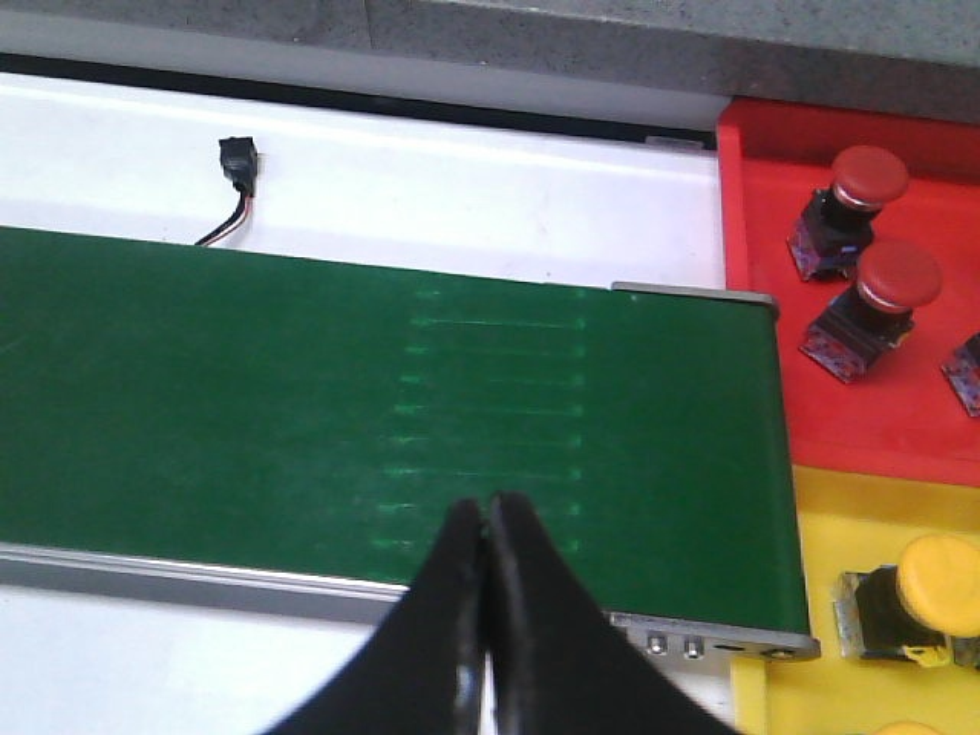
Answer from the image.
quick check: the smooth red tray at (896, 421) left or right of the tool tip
Right.

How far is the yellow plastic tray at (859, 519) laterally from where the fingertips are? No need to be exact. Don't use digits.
Right: eighteen centimetres.

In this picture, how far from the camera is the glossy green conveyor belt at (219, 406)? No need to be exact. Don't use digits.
Thirty-two centimetres.

